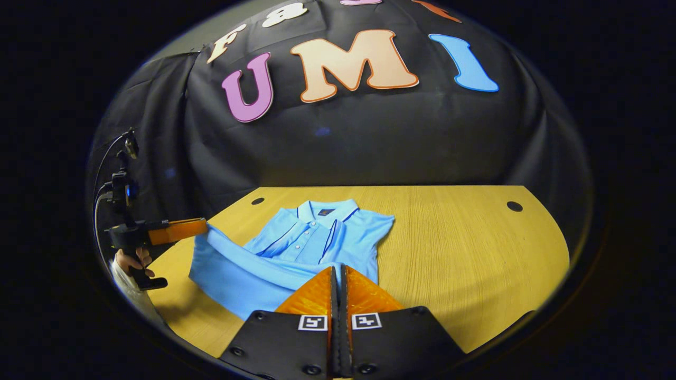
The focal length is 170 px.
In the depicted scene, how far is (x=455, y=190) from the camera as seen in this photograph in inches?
17.07

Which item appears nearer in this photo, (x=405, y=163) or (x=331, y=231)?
(x=331, y=231)

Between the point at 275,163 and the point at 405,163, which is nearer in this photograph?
the point at 405,163

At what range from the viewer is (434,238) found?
28.5cm

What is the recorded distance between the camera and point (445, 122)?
0.378 metres

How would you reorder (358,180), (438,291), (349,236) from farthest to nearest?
(358,180) → (349,236) → (438,291)

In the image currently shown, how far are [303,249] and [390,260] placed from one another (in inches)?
6.71

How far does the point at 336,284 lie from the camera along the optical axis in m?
0.108

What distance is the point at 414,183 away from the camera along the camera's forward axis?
0.519 m

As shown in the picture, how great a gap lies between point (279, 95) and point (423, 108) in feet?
1.510

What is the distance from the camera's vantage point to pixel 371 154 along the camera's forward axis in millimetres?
506

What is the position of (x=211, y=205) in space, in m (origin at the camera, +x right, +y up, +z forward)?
(-0.762, -0.075, 0.801)

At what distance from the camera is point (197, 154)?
0.663m

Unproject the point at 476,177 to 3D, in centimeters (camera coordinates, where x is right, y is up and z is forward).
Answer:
(46.5, 6.7, 42.8)

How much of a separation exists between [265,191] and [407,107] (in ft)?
2.094

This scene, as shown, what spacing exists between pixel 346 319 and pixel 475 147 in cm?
57.9

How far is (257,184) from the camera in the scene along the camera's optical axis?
0.688 metres

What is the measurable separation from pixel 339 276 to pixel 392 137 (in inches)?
17.90

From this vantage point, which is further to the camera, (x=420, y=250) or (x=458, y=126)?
(x=458, y=126)

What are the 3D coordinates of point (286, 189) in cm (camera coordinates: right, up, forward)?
(-20.9, 2.2, 65.5)

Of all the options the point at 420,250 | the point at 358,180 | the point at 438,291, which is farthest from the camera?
the point at 358,180

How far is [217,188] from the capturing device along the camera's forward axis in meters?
0.739

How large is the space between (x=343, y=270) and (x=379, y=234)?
20.6 centimetres
